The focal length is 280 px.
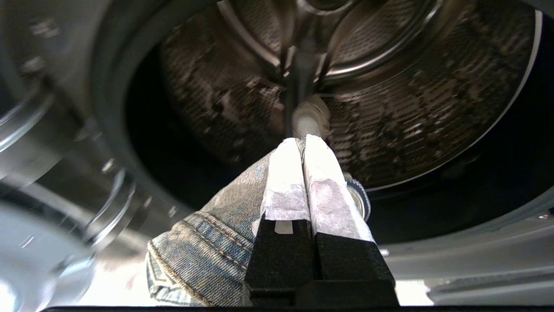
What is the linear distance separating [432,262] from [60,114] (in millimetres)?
520

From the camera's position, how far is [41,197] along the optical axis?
0.24 metres

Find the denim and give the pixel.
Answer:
(203, 247)

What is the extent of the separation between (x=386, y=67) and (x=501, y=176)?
18.41 inches

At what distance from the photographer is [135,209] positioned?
1.196 ft

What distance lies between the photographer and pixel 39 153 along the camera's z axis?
224mm

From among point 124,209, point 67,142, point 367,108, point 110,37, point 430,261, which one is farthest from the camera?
point 367,108

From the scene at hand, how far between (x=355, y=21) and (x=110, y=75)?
622mm

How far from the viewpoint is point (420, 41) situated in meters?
0.65

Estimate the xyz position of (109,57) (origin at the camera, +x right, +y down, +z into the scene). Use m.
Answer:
(-0.119, -0.069, 0.197)

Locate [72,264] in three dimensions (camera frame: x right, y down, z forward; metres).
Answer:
(-0.231, 0.122, 0.312)

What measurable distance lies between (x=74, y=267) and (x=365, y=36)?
740 millimetres

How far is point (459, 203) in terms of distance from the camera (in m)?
0.37

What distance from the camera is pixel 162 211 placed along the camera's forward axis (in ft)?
1.37

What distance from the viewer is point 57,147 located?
238mm

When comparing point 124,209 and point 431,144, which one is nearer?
point 124,209

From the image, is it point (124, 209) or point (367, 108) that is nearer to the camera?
point (124, 209)

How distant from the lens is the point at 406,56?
682 millimetres

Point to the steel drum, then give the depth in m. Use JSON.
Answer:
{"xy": [389, 87], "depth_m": 0.704}
